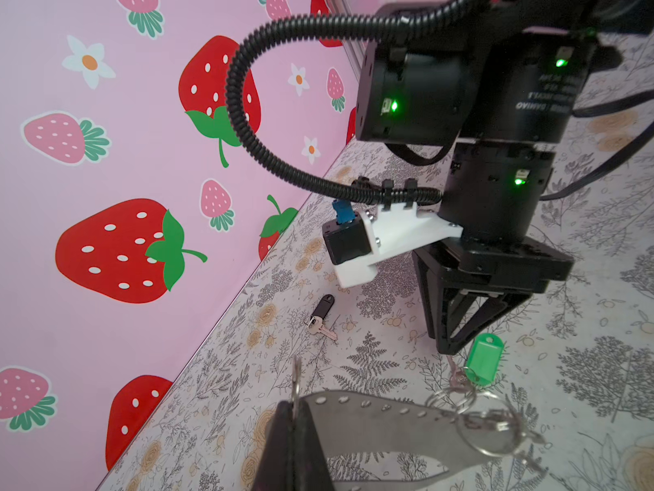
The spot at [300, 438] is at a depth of 7.2 cm.
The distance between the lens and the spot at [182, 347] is 49.9 cm.
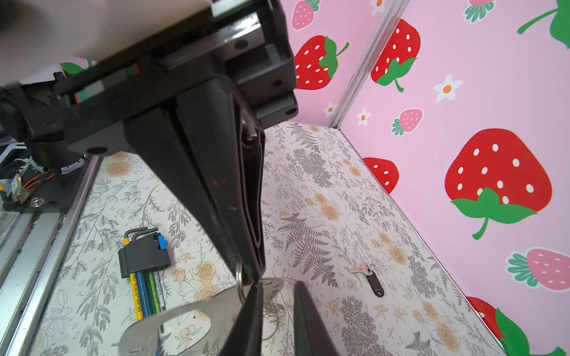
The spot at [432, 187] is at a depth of 57.9 cm.
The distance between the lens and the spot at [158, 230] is 34.9 cm.
